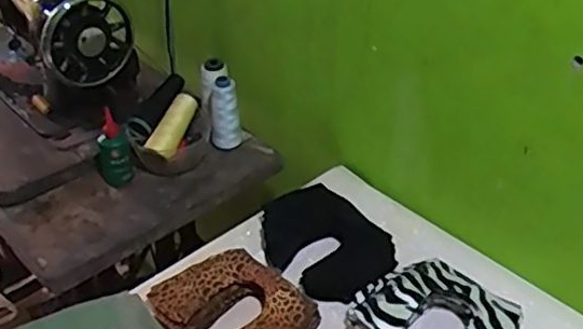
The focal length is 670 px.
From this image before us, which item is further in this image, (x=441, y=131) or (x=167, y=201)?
(x=167, y=201)

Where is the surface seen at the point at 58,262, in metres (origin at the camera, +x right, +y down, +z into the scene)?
(-0.303, 0.128, 0.874)

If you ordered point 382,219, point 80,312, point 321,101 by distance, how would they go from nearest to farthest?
point 80,312 < point 382,219 < point 321,101

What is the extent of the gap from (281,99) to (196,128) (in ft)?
0.463

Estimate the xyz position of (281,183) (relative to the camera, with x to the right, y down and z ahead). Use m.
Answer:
(-0.015, 0.030, 1.040)

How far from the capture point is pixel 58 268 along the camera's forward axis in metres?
0.861

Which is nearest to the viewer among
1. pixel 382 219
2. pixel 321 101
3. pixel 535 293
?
pixel 535 293

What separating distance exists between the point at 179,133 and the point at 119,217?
0.160 meters

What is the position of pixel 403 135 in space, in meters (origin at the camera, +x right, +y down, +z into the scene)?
(0.149, -0.039, 0.902)

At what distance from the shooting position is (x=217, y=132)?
3.380 feet

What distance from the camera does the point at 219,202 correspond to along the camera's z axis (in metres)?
0.976

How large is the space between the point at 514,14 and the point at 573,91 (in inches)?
3.87

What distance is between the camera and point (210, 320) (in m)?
0.769

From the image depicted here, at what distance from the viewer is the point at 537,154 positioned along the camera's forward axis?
740mm

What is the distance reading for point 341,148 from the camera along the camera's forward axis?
99.9 cm

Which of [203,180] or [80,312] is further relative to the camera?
[203,180]

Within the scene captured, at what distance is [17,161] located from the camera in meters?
1.011

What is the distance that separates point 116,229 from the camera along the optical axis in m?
0.899

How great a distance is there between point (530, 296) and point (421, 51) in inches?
12.40

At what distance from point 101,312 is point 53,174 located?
36.3 cm

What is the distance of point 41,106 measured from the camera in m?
1.090

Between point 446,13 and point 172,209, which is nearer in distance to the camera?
point 446,13

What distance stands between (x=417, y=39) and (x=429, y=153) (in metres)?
0.155
